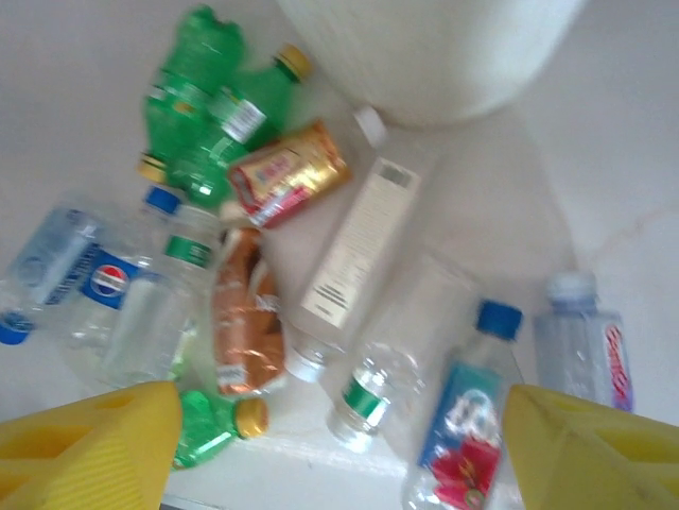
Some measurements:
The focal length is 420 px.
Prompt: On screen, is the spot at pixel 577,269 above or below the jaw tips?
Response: Above.

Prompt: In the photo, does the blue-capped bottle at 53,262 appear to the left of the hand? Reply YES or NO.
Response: YES.

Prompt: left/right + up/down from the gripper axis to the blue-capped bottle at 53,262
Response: 10.3 inches left, then 4.0 inches down.

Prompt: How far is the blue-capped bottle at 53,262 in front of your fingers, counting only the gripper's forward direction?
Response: 10.2 inches forward.

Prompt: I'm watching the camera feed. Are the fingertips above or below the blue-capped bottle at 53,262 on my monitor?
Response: Below.

